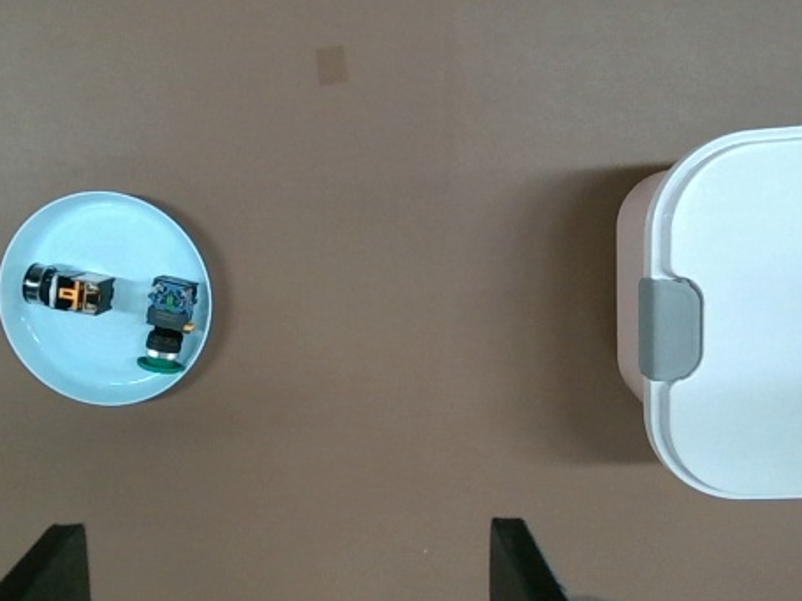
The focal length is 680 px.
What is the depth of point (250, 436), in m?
0.60
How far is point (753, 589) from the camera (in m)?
0.60
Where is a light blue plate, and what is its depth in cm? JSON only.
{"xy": [113, 234], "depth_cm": 58.2}
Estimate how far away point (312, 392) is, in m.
0.60
